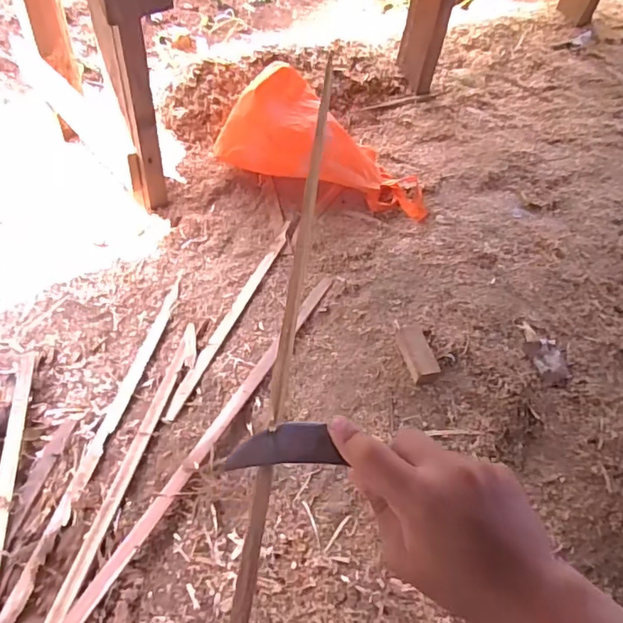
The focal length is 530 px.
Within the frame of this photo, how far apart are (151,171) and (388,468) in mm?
952

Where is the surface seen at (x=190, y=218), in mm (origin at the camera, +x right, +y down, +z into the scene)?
(-261, -200, 1139)

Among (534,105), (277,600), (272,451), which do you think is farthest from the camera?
(534,105)

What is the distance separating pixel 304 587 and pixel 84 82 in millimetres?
1338

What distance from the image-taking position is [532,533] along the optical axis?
295mm

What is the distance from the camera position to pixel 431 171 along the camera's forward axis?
1.373m

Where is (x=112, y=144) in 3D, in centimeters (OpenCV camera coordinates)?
(-56.5, -47.4, 150.2)

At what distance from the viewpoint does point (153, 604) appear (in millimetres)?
660

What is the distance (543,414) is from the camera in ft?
2.924

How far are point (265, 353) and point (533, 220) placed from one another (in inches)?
29.53

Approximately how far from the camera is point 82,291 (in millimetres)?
1022

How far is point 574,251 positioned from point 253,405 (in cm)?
80.4

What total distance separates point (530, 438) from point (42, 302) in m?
0.905

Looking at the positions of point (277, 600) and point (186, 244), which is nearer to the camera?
point (277, 600)

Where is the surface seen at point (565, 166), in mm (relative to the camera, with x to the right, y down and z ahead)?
(682, -390, 1419)

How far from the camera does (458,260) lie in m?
1.130

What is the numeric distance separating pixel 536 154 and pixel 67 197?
1276mm

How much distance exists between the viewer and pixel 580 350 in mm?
1003

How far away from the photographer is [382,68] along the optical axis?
1.525m

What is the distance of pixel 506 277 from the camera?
1107mm

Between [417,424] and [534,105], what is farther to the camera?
[534,105]

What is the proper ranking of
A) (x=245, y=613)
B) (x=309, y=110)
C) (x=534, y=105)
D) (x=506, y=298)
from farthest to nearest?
(x=534, y=105) → (x=309, y=110) → (x=506, y=298) → (x=245, y=613)

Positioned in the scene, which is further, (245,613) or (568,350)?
(568,350)
